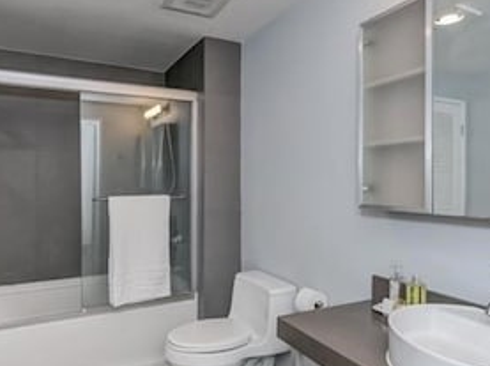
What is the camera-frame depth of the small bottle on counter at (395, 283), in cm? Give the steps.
Edges: (395, 264), (394, 308)
True size across the view ≈ 16.8 cm
Size in pixels = √((395 − 394)² + (308 − 264)²) = 44 px
Focal length ≈ 380 px
Distance = focal length × true size / size in pixels = 380 × 16.8 / 44 = 145.1 cm
